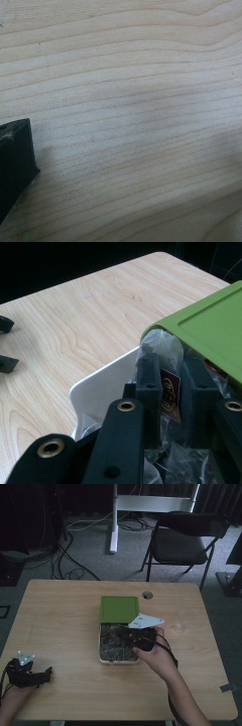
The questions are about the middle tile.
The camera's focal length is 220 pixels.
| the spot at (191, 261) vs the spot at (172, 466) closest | spot at (172, 466) |
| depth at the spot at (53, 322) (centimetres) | 40.7 |
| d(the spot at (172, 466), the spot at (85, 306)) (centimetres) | 35.4 |
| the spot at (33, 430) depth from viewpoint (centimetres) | 26.8 |
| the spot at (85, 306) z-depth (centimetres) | 43.5 |
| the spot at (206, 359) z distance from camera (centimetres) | 15.9 |
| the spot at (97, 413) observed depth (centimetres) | 19.4 |
